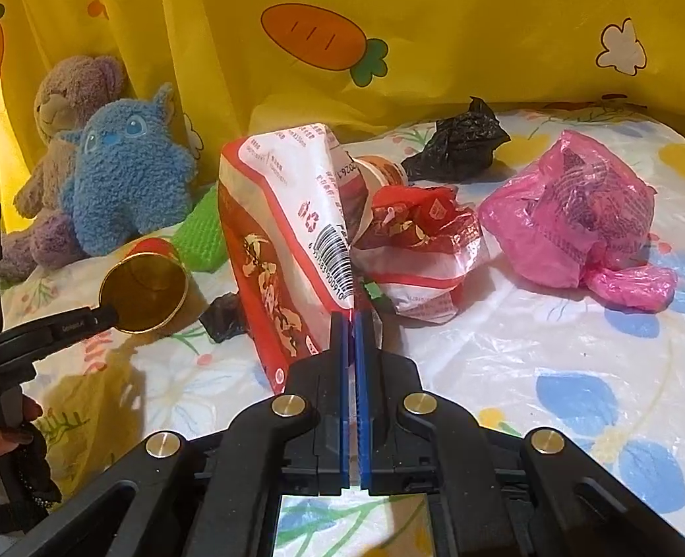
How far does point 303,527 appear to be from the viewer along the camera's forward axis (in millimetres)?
169

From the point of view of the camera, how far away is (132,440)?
0.763 ft

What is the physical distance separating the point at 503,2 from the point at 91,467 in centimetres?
52.1

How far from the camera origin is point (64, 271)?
0.44 m

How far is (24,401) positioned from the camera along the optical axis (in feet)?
0.58

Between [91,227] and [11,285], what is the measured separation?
0.666 feet

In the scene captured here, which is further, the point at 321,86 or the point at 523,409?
the point at 321,86

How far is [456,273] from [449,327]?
0.04m

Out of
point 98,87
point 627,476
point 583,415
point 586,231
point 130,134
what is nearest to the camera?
point 627,476

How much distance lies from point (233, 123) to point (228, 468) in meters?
0.45

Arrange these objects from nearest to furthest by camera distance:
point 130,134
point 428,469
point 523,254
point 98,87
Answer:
1. point 428,469
2. point 523,254
3. point 130,134
4. point 98,87

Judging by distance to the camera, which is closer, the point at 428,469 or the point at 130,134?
the point at 428,469

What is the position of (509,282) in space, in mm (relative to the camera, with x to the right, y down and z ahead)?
(113, 5, 259)

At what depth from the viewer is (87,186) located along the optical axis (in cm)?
43.6

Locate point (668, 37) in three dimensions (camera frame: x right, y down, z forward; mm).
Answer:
(358, -247, 276)

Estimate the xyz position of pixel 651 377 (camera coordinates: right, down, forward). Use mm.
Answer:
(163, 59, 167)

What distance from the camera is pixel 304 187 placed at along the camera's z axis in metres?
0.15

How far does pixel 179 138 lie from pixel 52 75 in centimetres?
29.6

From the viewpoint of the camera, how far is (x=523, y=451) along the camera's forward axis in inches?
2.74

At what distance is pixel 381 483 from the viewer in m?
0.07

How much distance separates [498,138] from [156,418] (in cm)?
35.7

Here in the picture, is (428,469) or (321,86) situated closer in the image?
(428,469)

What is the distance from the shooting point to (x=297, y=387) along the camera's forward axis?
0.305ft
